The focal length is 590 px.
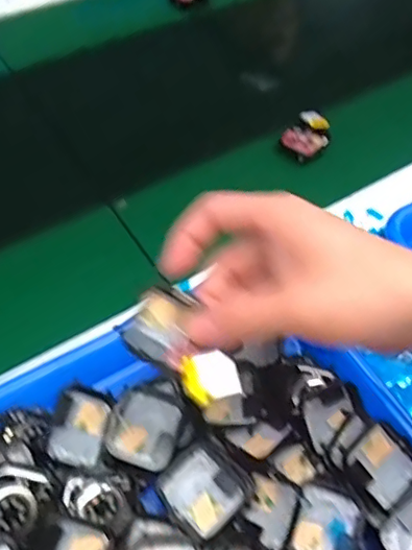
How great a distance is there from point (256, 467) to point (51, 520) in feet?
0.358

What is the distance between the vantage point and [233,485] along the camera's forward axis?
326 millimetres

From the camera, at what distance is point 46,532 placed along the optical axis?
0.305m

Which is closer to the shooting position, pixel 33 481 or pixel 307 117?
pixel 33 481

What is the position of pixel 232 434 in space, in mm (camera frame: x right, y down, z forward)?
(15, 91, 345)

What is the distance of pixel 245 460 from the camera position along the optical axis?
1.095ft

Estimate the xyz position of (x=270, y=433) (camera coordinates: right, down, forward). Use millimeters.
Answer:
(38, 92, 351)

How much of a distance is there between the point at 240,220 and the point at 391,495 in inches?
6.92

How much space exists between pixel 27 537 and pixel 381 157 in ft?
2.048

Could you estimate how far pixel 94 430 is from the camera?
34.9 centimetres

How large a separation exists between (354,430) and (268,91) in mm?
1142

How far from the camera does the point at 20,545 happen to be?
0.300 meters

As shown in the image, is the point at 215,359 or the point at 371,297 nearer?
the point at 371,297

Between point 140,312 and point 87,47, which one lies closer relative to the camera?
point 140,312

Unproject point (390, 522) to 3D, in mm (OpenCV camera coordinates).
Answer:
(99, 132, 322)

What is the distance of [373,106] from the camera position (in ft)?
2.318

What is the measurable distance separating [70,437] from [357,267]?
0.619 feet

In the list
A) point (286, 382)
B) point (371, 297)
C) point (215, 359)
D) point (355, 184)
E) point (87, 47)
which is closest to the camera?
point (371, 297)

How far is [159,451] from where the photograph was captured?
34.1 cm

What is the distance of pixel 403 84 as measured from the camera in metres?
0.649

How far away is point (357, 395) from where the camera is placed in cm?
36.0

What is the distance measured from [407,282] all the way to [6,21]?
53.5 centimetres

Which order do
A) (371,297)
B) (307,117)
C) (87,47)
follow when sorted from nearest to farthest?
(371,297), (307,117), (87,47)
